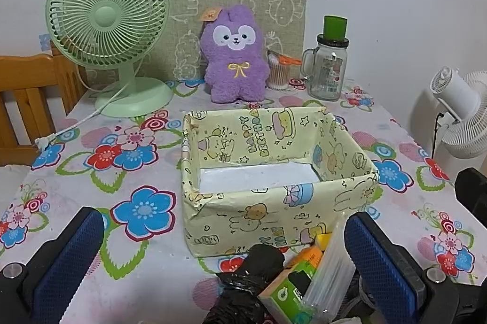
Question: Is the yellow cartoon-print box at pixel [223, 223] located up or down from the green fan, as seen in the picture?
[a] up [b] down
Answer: [b]

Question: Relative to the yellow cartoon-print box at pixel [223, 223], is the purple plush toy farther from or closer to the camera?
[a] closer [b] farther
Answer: [b]

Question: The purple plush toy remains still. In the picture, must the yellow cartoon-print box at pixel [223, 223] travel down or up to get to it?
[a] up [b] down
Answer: [a]

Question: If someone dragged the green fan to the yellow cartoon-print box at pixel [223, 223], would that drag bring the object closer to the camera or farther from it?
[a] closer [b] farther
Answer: [a]

